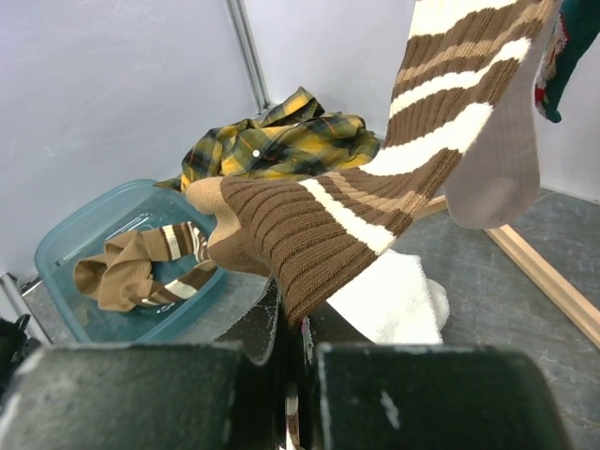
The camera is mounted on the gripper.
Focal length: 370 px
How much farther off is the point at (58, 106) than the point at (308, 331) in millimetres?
602 mm
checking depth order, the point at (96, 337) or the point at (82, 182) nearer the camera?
the point at (96, 337)
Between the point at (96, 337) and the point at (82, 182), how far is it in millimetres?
365 mm
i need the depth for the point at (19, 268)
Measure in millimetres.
748 mm
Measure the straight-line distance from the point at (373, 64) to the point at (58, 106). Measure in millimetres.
613 mm
